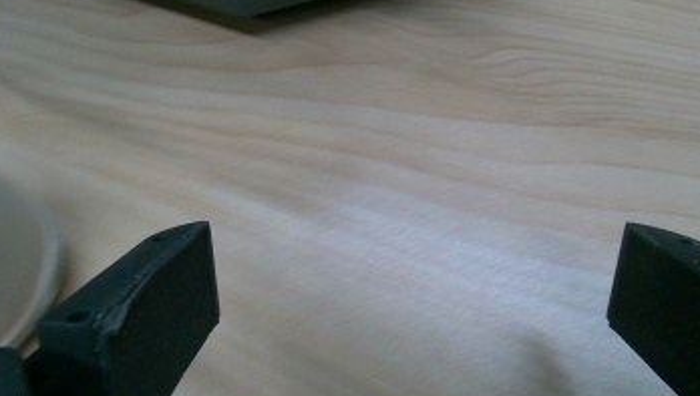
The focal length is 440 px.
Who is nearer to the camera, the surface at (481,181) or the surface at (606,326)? The surface at (606,326).
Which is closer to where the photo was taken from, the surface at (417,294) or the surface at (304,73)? The surface at (417,294).
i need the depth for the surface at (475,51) 7.5 inches.
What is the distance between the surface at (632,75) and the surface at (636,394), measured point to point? 4.8 inches.
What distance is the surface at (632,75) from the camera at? 6.6 inches.
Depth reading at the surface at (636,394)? 4.5 inches.
